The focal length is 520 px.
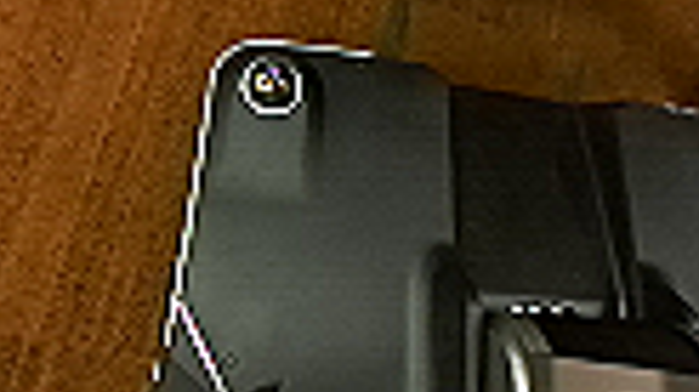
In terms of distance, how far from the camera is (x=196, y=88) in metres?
0.725

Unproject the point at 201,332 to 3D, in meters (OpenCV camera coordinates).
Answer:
(-0.111, 0.102, 0.392)

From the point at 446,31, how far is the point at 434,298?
55.7cm

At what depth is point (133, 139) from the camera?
697mm

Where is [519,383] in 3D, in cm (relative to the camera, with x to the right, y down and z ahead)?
(10.8, 11.9, 32.7)

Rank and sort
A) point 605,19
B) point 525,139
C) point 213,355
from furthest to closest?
point 605,19 > point 525,139 > point 213,355

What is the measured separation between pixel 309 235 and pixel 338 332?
0.081 m

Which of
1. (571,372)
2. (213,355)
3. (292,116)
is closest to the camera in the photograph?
(571,372)

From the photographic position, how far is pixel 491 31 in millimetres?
859

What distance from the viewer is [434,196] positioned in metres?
0.456

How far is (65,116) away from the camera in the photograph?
0.687 m

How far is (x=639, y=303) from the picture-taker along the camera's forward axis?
1.539 ft

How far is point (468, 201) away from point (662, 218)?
198 mm

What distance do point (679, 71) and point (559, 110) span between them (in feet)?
1.792

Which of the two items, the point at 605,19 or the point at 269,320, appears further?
the point at 605,19

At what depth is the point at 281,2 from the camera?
2.552ft

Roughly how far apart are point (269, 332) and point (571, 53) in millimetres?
752

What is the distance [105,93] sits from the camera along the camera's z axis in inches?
27.65

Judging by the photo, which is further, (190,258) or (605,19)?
(605,19)

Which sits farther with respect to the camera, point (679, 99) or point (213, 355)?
point (679, 99)

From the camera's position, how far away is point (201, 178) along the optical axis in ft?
1.405

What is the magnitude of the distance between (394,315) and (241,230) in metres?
0.141

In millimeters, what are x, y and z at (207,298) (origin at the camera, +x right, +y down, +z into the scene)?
(-109, 78, 401)
